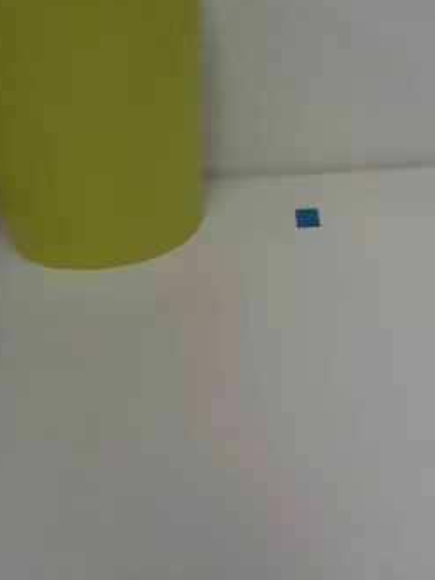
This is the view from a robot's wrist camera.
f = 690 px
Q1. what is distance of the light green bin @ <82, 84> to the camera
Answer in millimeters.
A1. 448 millimeters

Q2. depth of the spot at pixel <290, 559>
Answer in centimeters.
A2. 27.7 centimeters

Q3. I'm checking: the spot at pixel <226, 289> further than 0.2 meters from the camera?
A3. yes

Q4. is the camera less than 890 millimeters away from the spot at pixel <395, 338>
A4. yes

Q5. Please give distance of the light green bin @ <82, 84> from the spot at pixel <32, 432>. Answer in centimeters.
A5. 22.2 centimeters

